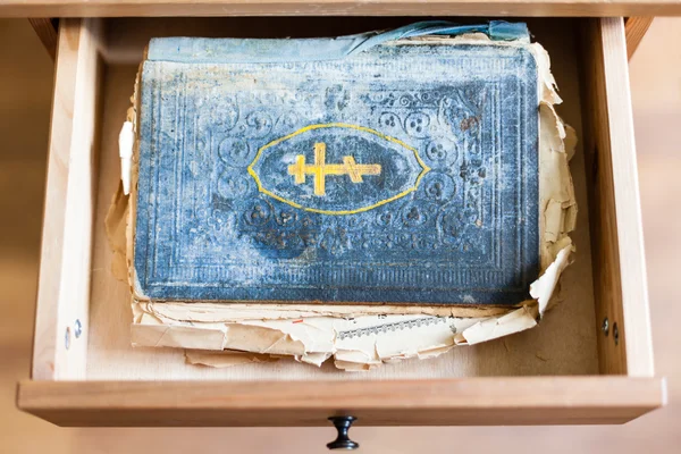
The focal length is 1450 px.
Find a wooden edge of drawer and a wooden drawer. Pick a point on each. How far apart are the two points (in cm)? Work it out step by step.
Wooden edge of drawer: at (344, 398), depth ~ 81.1 cm
Wooden drawer: at (312, 394), depth ~ 81.2 cm
Offset across the image ~ 1.8 cm
Depth offset = 81.2 - 81.1 = 0.1 cm
Distance = sqrt(offset across the image**2 + depth offset**2) = sqrt(1.8**2 + 0.1**2) = 1.8 cm
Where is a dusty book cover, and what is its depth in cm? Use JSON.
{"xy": [346, 195], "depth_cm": 88.8}
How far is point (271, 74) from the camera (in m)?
0.899
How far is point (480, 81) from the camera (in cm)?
89.5
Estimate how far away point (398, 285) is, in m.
0.881
